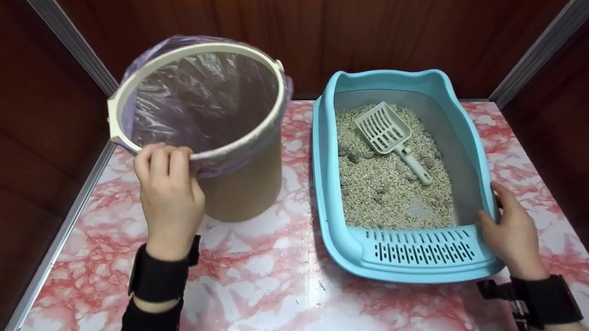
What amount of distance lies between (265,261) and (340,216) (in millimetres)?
189

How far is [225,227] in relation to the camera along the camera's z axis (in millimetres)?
542

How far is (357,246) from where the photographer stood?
39.6 centimetres

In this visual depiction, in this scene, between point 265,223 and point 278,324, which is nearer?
point 278,324

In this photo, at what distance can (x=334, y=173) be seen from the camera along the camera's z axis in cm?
45.3

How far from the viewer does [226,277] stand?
486 millimetres

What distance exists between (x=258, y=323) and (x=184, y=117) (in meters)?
0.42

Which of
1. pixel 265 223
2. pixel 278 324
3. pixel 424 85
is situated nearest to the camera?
pixel 278 324

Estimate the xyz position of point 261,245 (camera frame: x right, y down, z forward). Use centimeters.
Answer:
(-6.1, 16.6, 51.6)

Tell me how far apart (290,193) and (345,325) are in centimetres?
28.4

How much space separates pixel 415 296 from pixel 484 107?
1.972ft

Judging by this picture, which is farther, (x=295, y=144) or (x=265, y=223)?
(x=295, y=144)

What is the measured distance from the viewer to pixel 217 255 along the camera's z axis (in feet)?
1.67

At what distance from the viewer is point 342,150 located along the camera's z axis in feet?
1.98

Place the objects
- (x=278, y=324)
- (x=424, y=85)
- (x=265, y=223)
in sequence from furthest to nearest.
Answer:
(x=424, y=85) > (x=265, y=223) > (x=278, y=324)

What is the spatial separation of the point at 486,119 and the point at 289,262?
2.243 feet

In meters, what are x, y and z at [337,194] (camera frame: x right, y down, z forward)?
(0.087, 0.049, 0.444)

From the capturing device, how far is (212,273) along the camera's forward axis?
0.49 m

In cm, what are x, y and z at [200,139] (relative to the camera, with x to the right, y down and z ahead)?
(-18.6, -5.8, 50.2)

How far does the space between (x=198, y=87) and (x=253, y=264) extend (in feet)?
1.20

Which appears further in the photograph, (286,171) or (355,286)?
(286,171)

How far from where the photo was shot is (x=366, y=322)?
1.435 feet

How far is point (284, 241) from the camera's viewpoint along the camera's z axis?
0.52m
